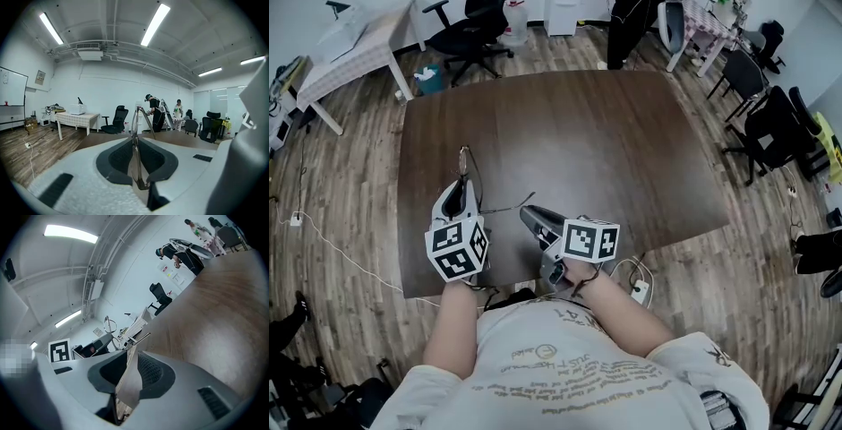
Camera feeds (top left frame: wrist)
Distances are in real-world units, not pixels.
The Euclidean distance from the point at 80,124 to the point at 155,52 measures 3.72 m.
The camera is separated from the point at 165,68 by 2.72 m.
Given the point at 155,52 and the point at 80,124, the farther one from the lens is the point at 155,52.
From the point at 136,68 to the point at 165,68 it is 1.44 m.
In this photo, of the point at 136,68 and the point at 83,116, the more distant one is the point at 136,68.
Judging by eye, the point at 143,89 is 2.66 m from the camera.
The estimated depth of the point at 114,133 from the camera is 1.46 m.
